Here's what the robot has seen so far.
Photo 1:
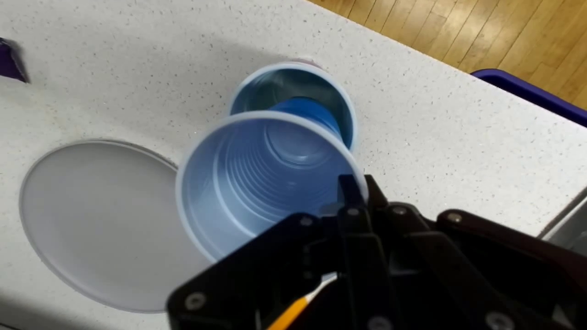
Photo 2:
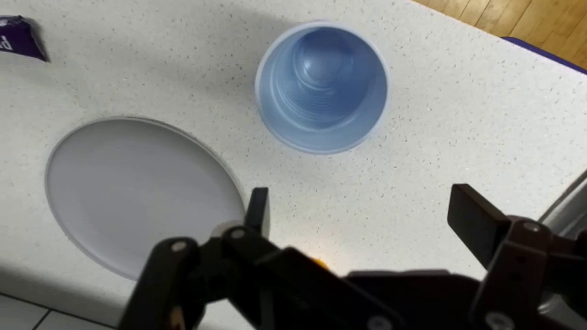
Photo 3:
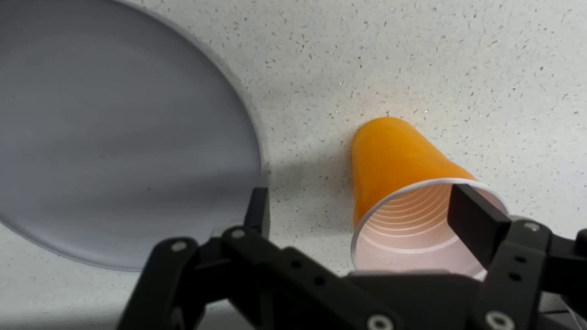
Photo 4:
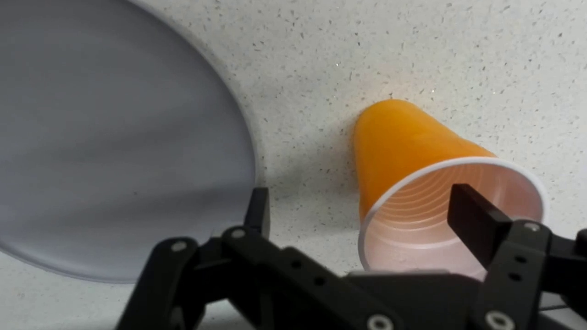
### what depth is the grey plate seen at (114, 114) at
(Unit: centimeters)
It's about 25.2 cm away.

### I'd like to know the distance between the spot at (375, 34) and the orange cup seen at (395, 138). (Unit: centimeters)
Just about 8.7 cm.

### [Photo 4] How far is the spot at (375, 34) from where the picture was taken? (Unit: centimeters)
The spot at (375, 34) sits about 22.9 cm away.

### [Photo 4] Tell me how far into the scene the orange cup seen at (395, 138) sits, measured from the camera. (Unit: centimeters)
Depth: 18.5 cm.

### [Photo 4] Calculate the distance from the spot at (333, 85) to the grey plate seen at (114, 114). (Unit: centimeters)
Approximately 16.5 cm.

